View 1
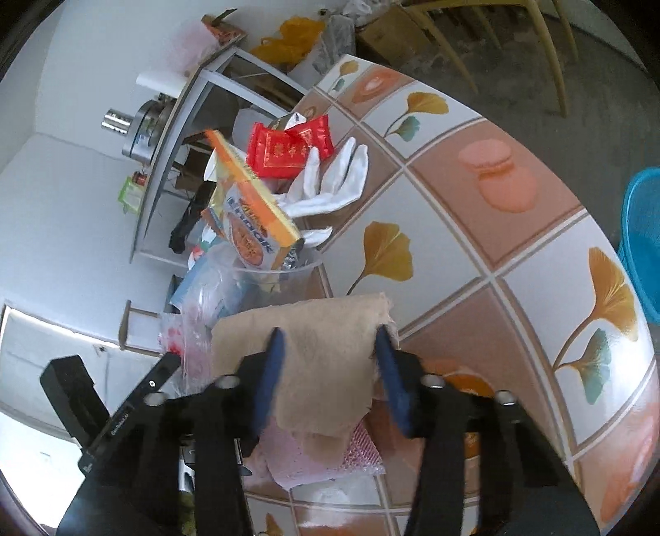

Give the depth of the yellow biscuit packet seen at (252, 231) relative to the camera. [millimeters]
About 141 mm.
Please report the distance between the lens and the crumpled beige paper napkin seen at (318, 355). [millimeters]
I'd say 122 mm.
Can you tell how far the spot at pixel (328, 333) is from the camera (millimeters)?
Close to 123 mm.
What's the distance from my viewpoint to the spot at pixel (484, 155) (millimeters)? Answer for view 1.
Somewhere near 121 mm.
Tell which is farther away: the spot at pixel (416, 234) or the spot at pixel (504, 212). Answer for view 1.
The spot at pixel (416, 234) is deeper.
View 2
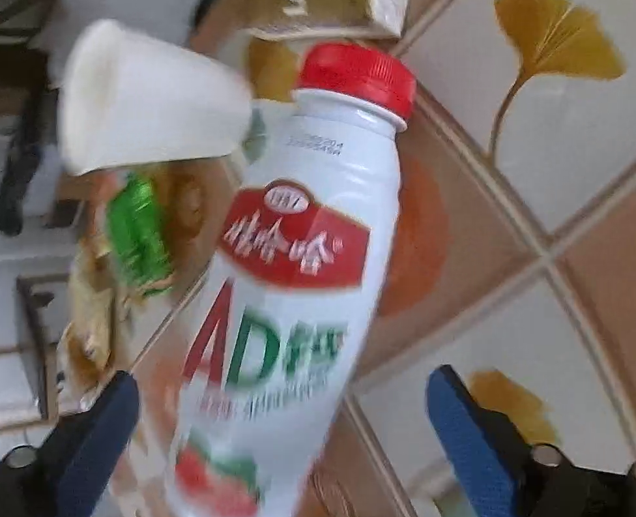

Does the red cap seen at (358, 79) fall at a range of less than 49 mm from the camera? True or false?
False
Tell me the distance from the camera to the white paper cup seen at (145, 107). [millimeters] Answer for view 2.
Roughly 146 mm.
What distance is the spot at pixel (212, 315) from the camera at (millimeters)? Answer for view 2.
Depth: 117 mm.
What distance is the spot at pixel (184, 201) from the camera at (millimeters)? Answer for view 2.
The depth is 236 mm.
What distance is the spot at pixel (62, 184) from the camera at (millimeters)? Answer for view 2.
Looks like 1037 mm.
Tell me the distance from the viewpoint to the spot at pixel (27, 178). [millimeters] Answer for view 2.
About 945 mm.
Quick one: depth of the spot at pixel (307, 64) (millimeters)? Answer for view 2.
Maybe 112 mm.
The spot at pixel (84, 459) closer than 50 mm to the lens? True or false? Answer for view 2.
False
